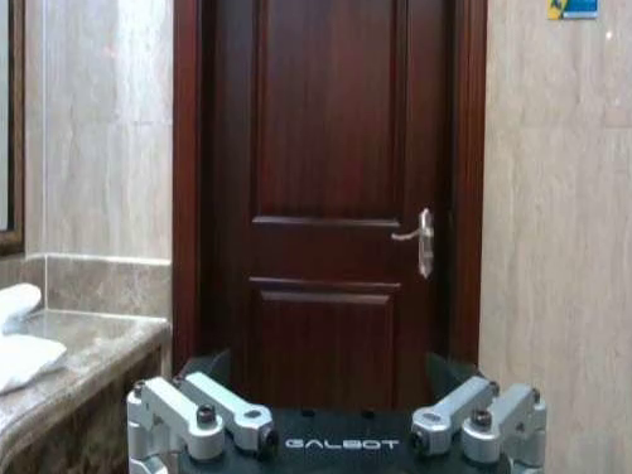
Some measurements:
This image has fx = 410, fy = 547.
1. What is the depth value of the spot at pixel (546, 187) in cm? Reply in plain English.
Roughly 105.9 centimeters from the viewpoint.
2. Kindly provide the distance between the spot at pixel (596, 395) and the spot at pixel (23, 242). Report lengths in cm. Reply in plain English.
Estimated: 149.9 centimeters.
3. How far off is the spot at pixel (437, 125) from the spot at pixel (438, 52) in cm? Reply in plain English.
About 15.4 centimeters.
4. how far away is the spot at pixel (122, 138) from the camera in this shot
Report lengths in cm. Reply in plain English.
I'd estimate 111.6 centimeters.
